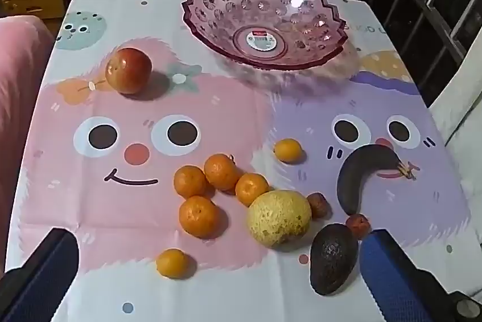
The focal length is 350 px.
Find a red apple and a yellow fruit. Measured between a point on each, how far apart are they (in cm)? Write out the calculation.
Red apple: pixel (128, 70), depth ≈ 50.1 cm
Yellow fruit: pixel (279, 217), depth ≈ 36.3 cm
Difference in the image plane ≈ 26.7 cm
Depth difference = 50.1 − 36.3 = 13.8 cm
Straight-line distance = √(difference in the image plane² + depth difference²) = √(26.7² + 13.8²) = 30.1 cm
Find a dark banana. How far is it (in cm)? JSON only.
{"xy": [365, 174], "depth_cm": 47.5}
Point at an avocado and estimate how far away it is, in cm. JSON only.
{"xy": [333, 265], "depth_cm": 35.7}
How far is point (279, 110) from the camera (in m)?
0.53
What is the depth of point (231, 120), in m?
0.51
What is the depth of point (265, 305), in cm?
36.7
